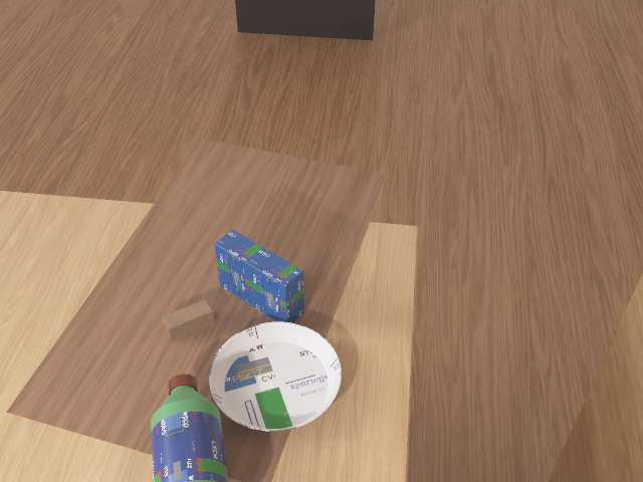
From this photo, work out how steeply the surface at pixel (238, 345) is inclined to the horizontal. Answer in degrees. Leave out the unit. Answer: 56
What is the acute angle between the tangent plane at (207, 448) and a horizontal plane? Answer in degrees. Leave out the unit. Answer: 36
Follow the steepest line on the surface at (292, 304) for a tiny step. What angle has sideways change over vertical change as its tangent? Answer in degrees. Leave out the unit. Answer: 0
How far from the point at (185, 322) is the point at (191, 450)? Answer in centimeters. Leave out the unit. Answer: 20.0
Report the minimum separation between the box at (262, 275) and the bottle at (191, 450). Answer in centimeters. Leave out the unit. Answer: 13.4
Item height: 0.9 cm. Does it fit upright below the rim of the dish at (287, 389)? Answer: Yep
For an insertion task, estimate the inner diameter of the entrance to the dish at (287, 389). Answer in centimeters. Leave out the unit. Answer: 14.2
